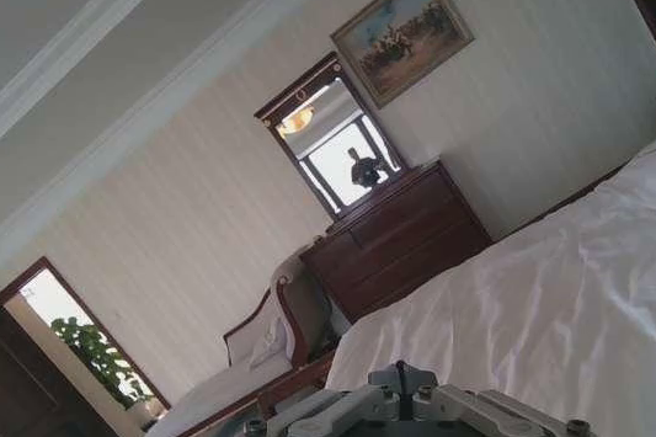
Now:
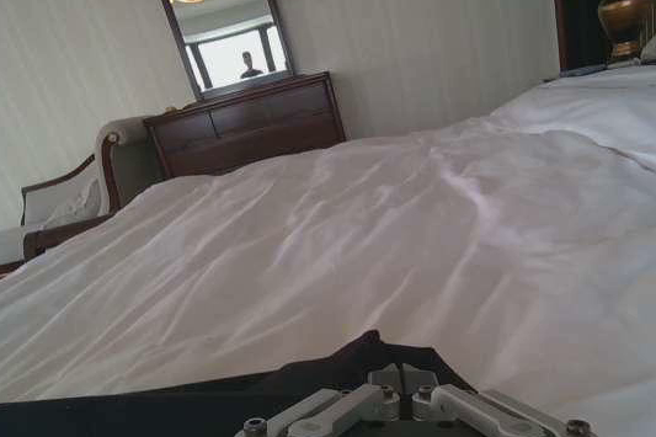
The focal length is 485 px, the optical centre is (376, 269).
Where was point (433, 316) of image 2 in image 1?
out of view
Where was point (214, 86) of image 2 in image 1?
[344, 203]
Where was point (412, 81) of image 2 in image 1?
[517, 133]
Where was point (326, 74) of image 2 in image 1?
[438, 163]
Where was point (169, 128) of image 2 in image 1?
[320, 255]
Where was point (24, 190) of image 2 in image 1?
[224, 337]
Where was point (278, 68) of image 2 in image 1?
[392, 166]
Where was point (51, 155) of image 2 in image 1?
[236, 302]
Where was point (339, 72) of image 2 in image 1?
[446, 152]
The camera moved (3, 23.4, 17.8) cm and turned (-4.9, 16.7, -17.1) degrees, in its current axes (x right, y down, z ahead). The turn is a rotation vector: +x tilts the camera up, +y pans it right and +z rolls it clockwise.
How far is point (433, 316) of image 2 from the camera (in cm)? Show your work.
Match in image 1: out of view, so can't triangulate
Depth by eye ≈ 41.3 cm
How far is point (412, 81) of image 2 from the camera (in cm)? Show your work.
Match in image 1: (517, 133)
Lens distortion: small
With the camera's turn undone = (517, 133) rotated by (4.9, -16.7, 17.1) degrees = (414, 122)
Shift in y = 122 − 81 = 41 px
Pixels from centre = 122 − 269 = -147 px
Depth = (focal length × move down − pixels from centre × move ahead) / shift = (485 × 23.4 − (-147) × 17.8) / 41 = (11349 − (-2616.6)) / 41 = 13965.6 / 41 = 340.6 cm
